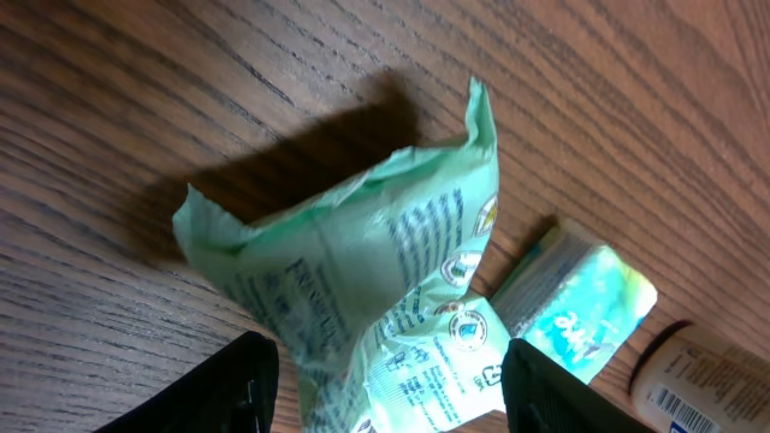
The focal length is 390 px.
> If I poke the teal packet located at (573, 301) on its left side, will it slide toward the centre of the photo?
no
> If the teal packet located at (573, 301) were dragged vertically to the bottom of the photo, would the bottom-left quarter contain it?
no
